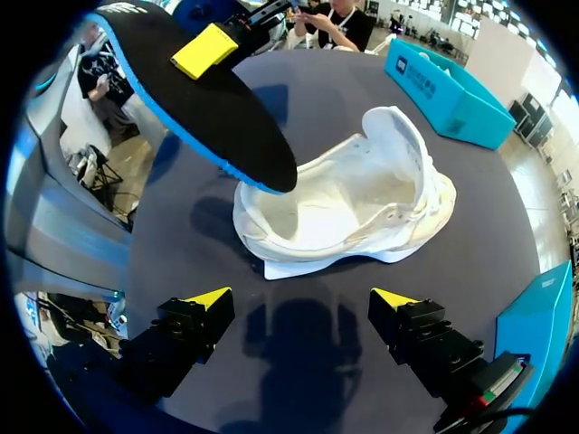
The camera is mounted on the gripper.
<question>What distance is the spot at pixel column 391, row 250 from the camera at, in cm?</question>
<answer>19.3 cm from the camera.</answer>
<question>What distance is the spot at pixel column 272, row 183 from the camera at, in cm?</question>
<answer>10.6 cm from the camera.</answer>
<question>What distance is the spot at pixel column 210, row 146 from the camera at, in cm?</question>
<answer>7.1 cm from the camera.</answer>
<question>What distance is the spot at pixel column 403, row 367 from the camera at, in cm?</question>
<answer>16.6 cm from the camera.</answer>
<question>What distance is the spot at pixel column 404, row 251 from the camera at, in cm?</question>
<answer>20.8 cm from the camera.</answer>
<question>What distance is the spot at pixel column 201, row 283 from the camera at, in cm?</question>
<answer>21.5 cm from the camera.</answer>
